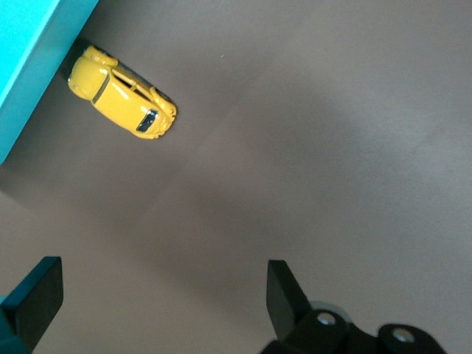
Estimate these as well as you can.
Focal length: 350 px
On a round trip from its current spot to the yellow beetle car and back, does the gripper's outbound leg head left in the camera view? Yes.
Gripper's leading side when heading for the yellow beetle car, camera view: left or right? Left.
